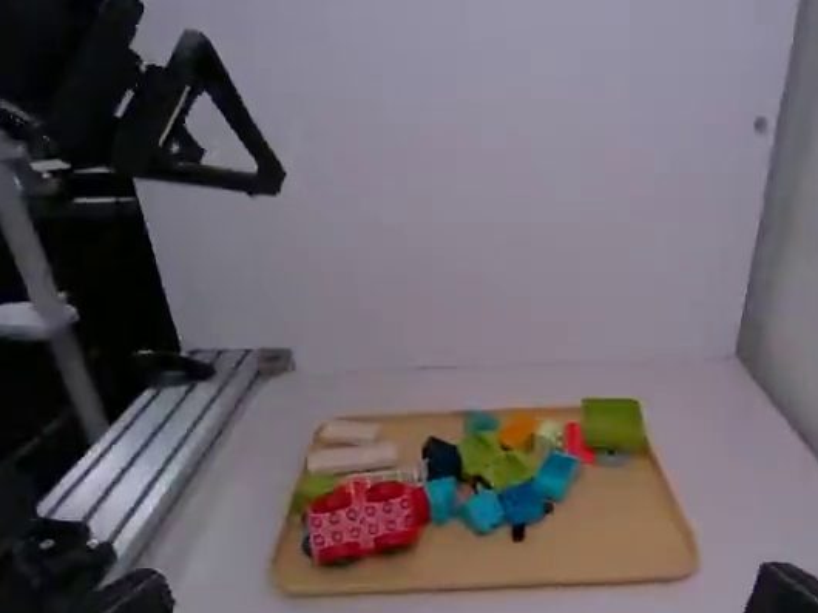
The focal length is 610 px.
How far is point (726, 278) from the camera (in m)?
0.793
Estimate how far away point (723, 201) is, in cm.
74.4
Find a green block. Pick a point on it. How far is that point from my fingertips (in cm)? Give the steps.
Where the fingertips would meet: at (463, 599), depth ≈ 9.5 cm
Green block: at (613, 425), depth ≈ 64.6 cm
Ahead = object depth − fingertip depth = 64.6 − 9.5 = 55.1 cm
Right of the fingertips ≈ 16.4 cm
Down from the fingertips ≈ 1.6 cm
Distance = √(ahead² + right² + down²) = √(55.1² + 16.4² + 1.6²) = 57.5 cm
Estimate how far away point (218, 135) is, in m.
0.722
